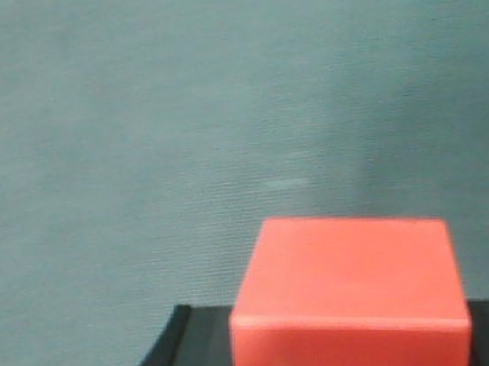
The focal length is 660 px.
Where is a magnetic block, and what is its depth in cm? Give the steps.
Position in the image: (352, 330)
Opposite edges: (233, 358), (467, 361)
Size in the image = √((467 − 233)² + (361 − 358)²) = 234 px
Actual size ≈ 3.3 cm
Depth = focal length × actual size ÷ size in the image = 660 × 3.3 ÷ 234 = 9.3 cm
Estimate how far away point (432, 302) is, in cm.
9.7
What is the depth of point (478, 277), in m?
0.25
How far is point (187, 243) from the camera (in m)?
0.27
